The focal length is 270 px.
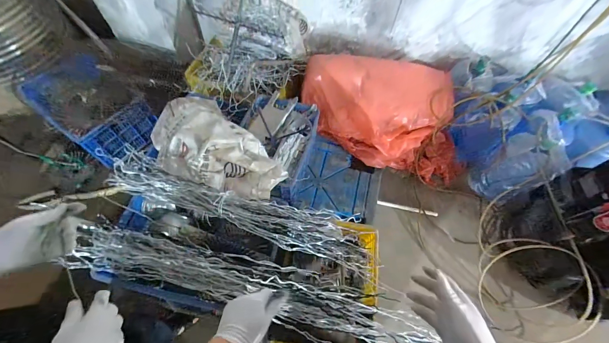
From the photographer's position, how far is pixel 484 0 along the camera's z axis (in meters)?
1.26

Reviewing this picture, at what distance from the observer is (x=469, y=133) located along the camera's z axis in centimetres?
153.6

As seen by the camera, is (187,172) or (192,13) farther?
(192,13)

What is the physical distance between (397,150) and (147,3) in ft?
5.08

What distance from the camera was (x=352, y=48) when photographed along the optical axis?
1.68 metres

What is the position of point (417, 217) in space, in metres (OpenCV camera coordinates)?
(0.638, 0.262, 1.525)

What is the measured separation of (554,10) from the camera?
4.048 ft

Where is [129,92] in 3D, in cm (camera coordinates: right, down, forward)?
(-95.9, -43.5, 147.6)

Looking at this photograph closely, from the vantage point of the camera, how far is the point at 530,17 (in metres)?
1.23

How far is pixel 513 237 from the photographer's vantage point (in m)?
1.39

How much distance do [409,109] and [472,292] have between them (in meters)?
0.99

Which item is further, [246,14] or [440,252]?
[440,252]

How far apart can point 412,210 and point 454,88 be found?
708 millimetres

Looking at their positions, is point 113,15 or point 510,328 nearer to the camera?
point 510,328

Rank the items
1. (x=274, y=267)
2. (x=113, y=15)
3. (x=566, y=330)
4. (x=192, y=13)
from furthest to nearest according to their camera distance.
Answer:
(x=192, y=13)
(x=113, y=15)
(x=566, y=330)
(x=274, y=267)

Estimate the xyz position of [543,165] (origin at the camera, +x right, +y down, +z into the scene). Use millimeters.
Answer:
(1111, -27, 1253)

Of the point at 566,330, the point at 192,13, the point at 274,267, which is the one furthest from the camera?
the point at 192,13

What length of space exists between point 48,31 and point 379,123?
6.649 ft

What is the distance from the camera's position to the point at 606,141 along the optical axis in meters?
1.33

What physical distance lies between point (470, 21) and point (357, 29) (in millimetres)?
574

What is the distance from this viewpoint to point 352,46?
5.483 ft

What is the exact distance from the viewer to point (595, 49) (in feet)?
4.35

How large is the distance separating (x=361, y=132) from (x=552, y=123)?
886mm
